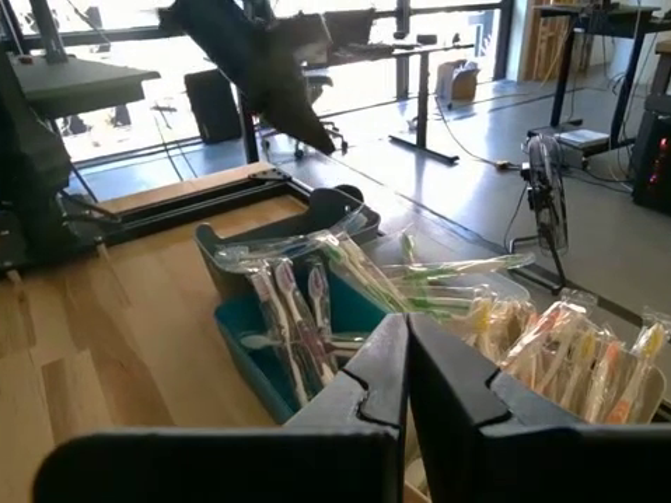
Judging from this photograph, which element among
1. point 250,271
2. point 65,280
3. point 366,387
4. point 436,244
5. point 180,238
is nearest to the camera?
point 366,387

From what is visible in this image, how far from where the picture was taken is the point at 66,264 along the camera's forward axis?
659 mm

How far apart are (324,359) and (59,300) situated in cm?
38.0

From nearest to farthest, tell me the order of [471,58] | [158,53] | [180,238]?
[180,238] < [158,53] < [471,58]

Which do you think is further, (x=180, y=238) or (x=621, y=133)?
(x=621, y=133)

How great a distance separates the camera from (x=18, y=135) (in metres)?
0.578

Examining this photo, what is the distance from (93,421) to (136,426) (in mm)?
42

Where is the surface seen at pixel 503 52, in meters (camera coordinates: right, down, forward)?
(1.980, -2.340, 5.192)

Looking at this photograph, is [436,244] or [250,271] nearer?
[250,271]

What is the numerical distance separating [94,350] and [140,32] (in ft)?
11.101

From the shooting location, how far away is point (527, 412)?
0.195 feet

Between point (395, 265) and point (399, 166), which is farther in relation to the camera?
point (399, 166)

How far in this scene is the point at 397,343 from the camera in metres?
0.085

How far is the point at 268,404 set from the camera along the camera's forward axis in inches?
15.44

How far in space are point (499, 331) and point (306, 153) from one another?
341.0 cm

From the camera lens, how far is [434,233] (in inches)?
94.93

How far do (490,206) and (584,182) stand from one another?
2.517 feet

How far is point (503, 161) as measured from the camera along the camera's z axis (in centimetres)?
316.6

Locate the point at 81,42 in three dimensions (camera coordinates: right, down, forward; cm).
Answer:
(-165.5, -136.8, 308.4)

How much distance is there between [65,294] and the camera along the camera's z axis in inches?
23.38

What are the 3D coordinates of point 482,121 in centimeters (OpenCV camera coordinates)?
(135.3, -119.4, 407.4)

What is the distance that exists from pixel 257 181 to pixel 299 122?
0.412m

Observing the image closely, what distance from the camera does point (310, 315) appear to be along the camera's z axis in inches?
17.01
